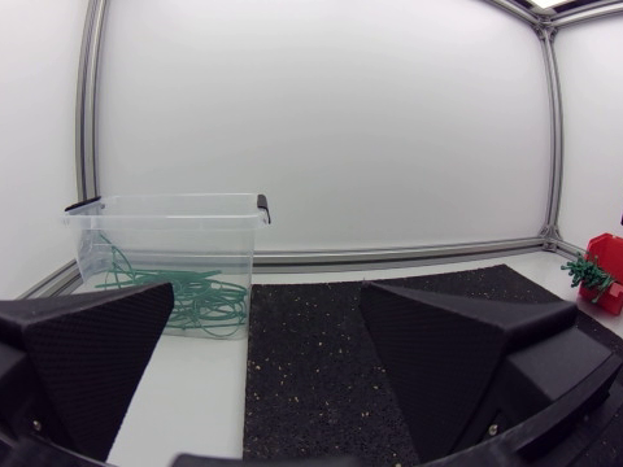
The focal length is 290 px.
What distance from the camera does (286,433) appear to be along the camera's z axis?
21.8 cm

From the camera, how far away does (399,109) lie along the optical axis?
614 mm

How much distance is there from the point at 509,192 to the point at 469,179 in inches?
7.15

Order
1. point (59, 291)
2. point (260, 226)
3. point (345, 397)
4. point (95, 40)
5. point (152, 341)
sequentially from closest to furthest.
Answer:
point (152, 341)
point (345, 397)
point (260, 226)
point (59, 291)
point (95, 40)

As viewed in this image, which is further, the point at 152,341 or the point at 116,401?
the point at 152,341

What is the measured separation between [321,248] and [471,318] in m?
0.607

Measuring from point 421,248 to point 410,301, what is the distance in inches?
25.73

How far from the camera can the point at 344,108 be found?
59.3 cm

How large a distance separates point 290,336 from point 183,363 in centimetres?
14.1

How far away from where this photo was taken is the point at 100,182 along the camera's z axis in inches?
21.04

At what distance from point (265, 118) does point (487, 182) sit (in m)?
0.612

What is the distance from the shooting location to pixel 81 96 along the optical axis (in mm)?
424

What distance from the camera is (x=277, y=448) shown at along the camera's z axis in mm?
202

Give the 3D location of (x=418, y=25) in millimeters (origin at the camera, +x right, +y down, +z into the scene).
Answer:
(291, -502, 565)

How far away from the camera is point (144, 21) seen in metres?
0.454

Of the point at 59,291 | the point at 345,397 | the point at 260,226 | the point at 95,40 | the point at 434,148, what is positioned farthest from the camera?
the point at 434,148

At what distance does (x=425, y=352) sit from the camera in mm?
71

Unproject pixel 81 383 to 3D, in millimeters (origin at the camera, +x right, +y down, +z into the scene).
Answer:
(-51, 37, 46)

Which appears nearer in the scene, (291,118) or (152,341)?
(152,341)

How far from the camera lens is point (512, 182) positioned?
0.726 m

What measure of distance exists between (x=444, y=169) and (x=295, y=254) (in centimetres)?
42.3

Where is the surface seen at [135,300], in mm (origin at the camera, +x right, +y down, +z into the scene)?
(-49, 20, 72)

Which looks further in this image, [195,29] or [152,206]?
[195,29]
